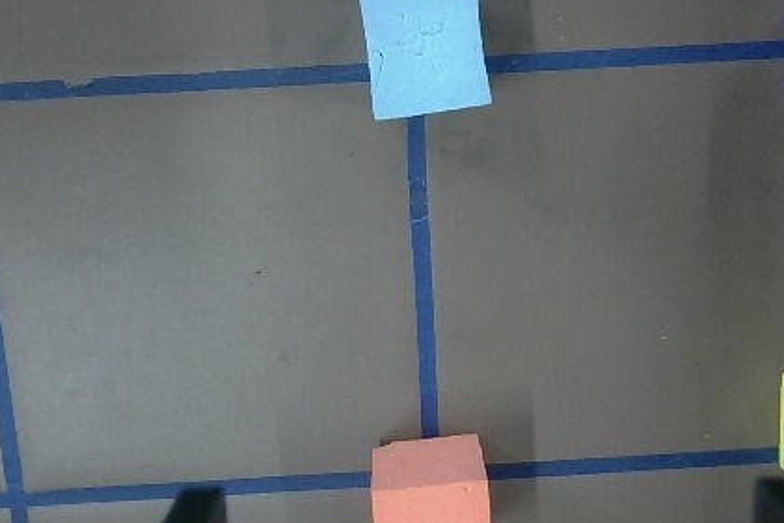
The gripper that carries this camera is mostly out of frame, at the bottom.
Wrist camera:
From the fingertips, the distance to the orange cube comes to 313 millimetres.
